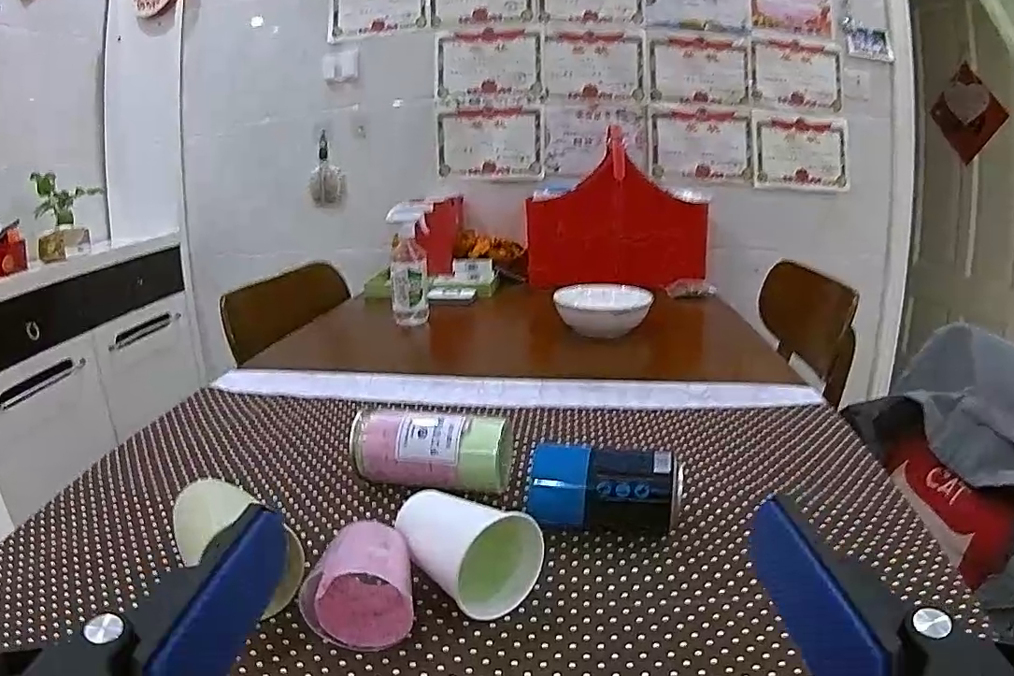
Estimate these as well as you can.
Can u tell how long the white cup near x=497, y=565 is 3.6 inches
